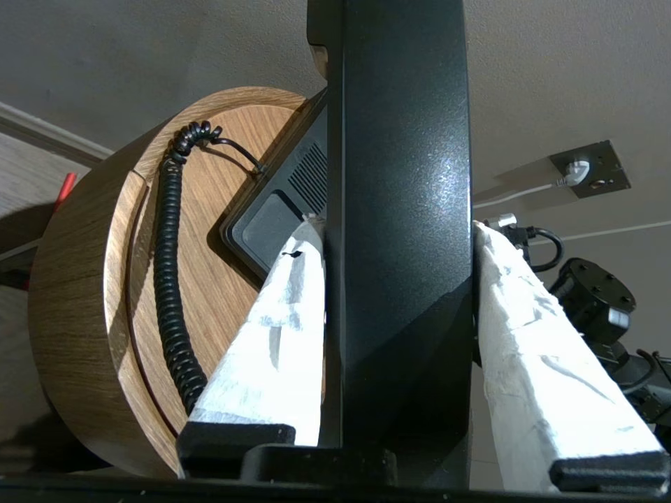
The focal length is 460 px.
Report the depth value at the spot at (435, 116). No need to be exact. 4in
So how far away from us is the spot at (362, 197) in this picture? No need to be exact. 4in
If I'm looking through this camera, how far away is the spot at (289, 114)? No need to be exact. 19in
Looking at this photo, what's the depth of the spot at (359, 162)? No need to be exact. 4in
